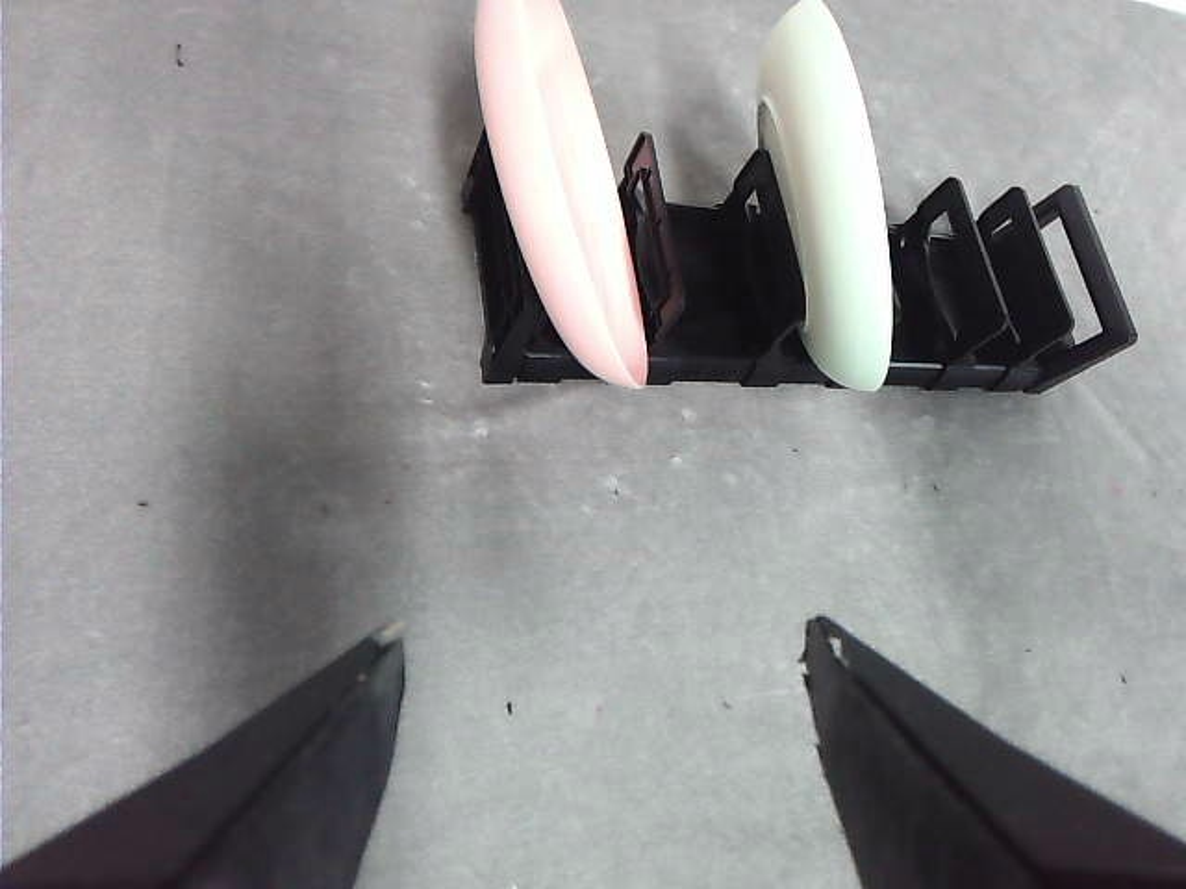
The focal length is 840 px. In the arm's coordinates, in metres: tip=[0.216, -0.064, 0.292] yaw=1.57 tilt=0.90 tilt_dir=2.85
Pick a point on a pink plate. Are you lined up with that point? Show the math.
Pink plate: pixel (549, 152)
Where the gripper would land if lowered vertically: (391, 815)
Offset right in the picture ~ 0.013 m
Offset up in the picture ~ 0.211 m
Picture right, in the arm's axes = (cos(yaw), sin(yaw)) = (cos(1.57), sin(1.57)) = (0.001, 1.000)
Picture up, in the arm's axes = (-sin(yaw), cos(yaw)) = (-1.000, 0.001)
Move = offset right * picture right + offset up * picture up = 0.013 * (0.001, 1.000) + 0.211 * (-1.000, 0.001) = (-0.211, 0.013) m
New position = tip + move = (0.216, -0.064) + (-0.211, 0.013) = (0.005, -0.051) m
Distance to move = sqrt((-0.211)**2 + 0.013**2) = 0.211 m
Lined up (within 0.02 m)? 0.211 >= 0.02, so no
